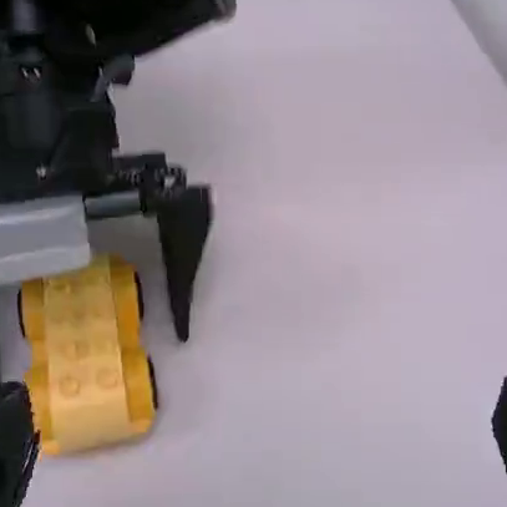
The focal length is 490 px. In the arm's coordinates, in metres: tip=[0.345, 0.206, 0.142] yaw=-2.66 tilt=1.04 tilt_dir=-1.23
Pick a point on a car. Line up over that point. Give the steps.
Car: at (82, 361)
Spot straight below the gripper: (185, 489)
Error right in the image ~ -0.055 m
Error up in the image ~ 0.049 m
Image right, in the arm's axes = (cos(yaw), sin(yaw)) = (cos(-2.66), sin(-2.66)) = (-0.886, -0.463)
Image up, in the arm's axes = (-sin(yaw), cos(yaw)) = (0.463, -0.886)
Move = error right * image right + error up * image up = -0.055 * (-0.886, -0.463) + 0.049 * (0.463, -0.886) = (0.071, -0.018) m
Goal = tip + move = (0.345, 0.206) + (0.071, -0.018) = (0.416, 0.188) m
Distance to move = sqrt(0.071**2 + (-0.018)**2) = 0.073 m
Lined up before moving (within 0.02 m)? 0.073 >= 0.02, so no
